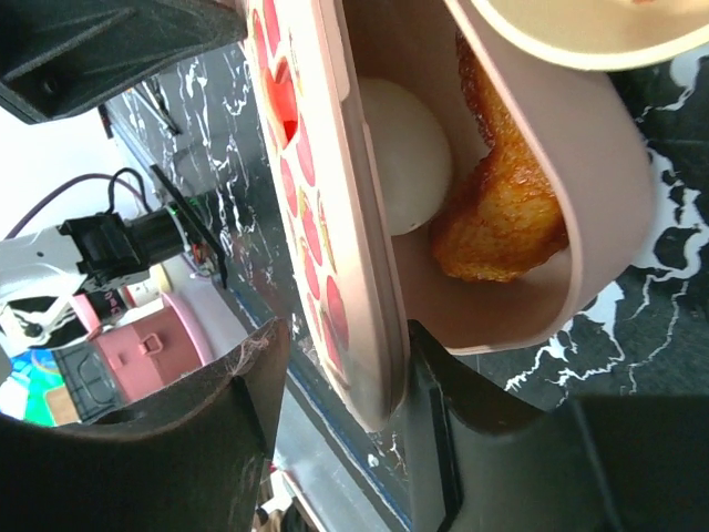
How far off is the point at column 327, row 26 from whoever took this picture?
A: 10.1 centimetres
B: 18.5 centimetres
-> A
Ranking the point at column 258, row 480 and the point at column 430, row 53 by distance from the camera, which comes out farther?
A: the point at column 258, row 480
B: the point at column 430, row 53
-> B
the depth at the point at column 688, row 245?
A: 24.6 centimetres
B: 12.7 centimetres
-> B
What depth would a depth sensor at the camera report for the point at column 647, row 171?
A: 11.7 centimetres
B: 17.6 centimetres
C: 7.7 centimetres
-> A
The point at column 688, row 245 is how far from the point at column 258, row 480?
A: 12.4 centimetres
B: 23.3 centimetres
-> A
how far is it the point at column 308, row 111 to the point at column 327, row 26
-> 1.9 centimetres
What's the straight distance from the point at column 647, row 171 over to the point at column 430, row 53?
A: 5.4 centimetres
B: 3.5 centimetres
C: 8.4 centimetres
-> C
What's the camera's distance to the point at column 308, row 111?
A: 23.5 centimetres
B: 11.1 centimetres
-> B
